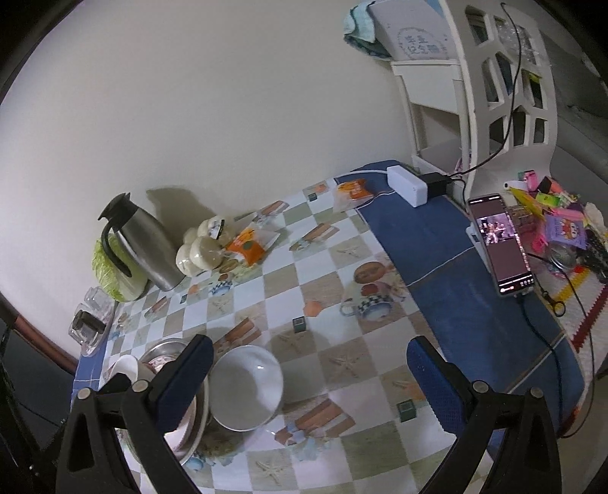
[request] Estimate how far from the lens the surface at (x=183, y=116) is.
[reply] Approx. 0.405 metres.
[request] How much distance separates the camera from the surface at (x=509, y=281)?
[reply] Approx. 0.242 metres.
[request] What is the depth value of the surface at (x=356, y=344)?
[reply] Approx. 0.298 metres.
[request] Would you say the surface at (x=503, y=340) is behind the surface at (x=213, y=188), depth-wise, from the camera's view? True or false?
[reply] False.
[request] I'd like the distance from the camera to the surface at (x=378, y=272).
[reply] Approx. 0.358 metres.
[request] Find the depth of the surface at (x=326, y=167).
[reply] Approx. 0.573 metres.
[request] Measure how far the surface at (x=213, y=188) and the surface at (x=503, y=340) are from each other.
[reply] Approx. 0.676 metres.
